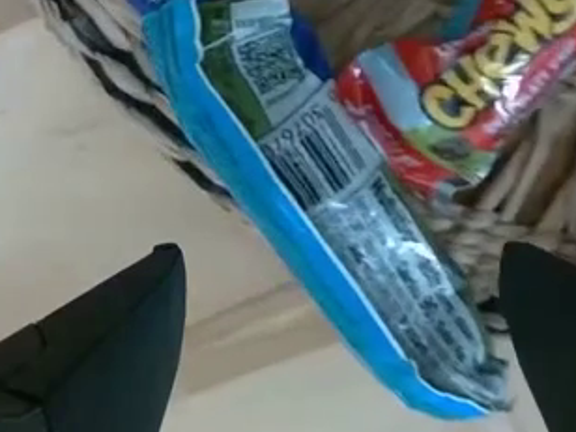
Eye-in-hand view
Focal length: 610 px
[request] Point [346, 262] from point [42, 70], distance (inches)?
[reply] 3.0
[request] Give me the depth of point [23, 335]. In inches, please.
[reply] 2.8
[request] I need the actual distance from point [492, 313] to point [547, 244], not the on-screen one. In inches, please.
[reply] 0.9
[request] distance from camera to point [492, 313] (inches)?
[reply] 6.0
